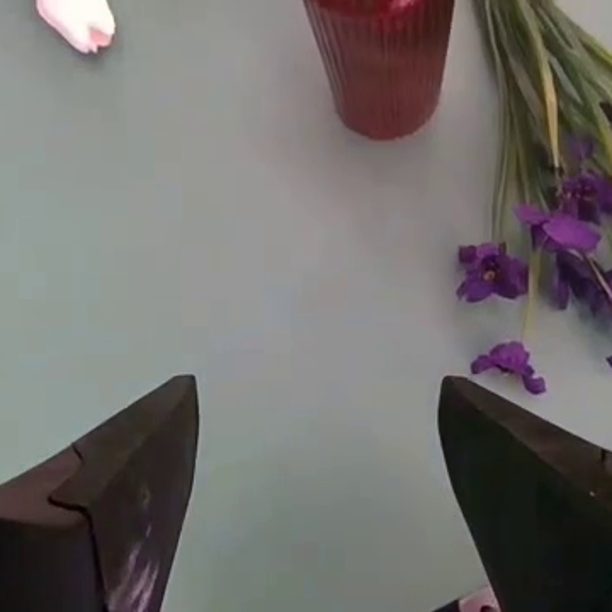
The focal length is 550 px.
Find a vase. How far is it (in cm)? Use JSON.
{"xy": [383, 36], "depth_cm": 17.6}
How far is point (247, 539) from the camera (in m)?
0.272
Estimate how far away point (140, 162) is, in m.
0.301
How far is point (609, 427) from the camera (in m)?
0.235
